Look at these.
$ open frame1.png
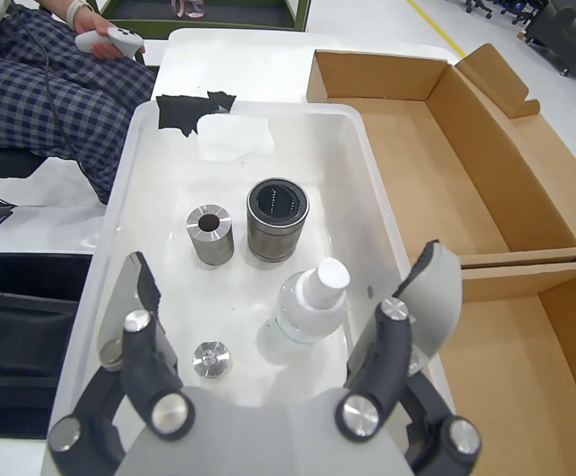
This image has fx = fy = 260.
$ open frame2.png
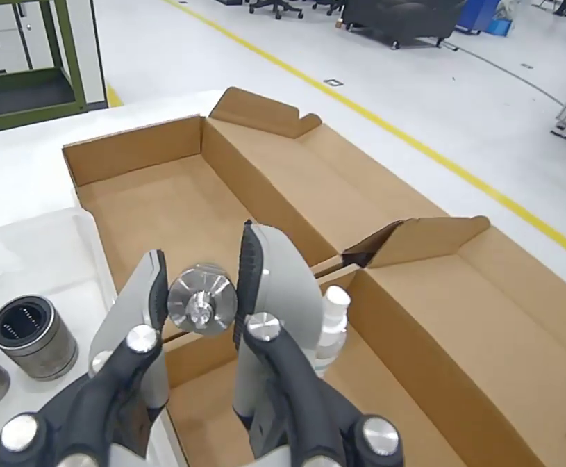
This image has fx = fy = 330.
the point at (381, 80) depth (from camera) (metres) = 2.83
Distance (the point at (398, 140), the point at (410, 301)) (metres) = 1.93
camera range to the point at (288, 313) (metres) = 0.10
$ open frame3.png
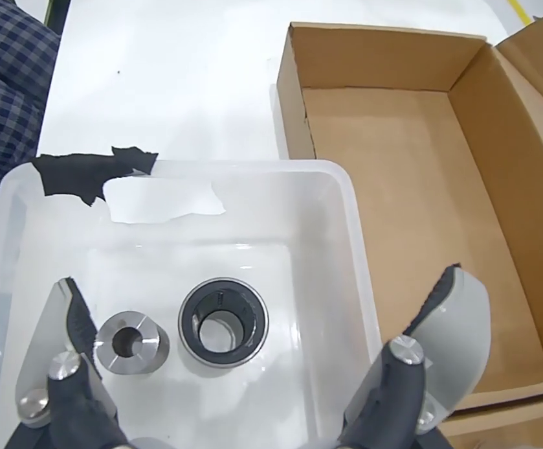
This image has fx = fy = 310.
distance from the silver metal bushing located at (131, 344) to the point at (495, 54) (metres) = 0.43
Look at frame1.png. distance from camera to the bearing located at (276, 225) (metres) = 0.20
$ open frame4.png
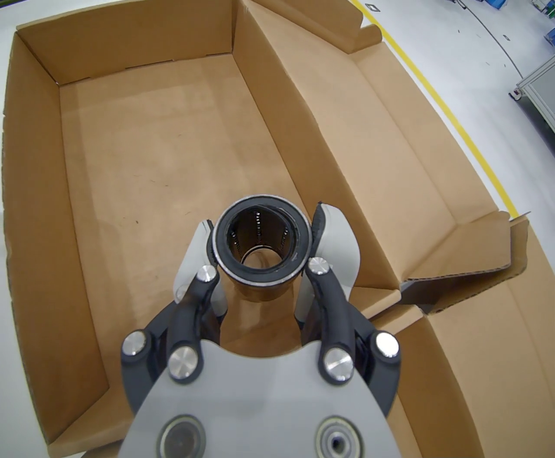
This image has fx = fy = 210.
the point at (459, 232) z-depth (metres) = 0.22
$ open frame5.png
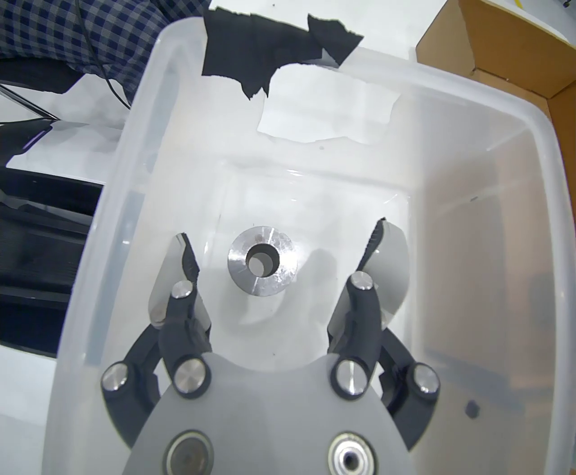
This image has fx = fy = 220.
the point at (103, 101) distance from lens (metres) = 0.83
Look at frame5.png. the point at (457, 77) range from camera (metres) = 0.09
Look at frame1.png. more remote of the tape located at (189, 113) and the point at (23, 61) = point at (23, 61)
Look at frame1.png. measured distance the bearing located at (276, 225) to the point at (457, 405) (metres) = 0.22
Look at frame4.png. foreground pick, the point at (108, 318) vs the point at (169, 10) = point at (108, 318)
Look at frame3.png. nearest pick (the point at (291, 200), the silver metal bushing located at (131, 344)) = silver metal bushing located at (131, 344)
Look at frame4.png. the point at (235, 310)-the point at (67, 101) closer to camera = point at (235, 310)
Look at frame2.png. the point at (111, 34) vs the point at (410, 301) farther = point at (111, 34)
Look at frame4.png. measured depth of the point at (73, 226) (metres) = 0.17
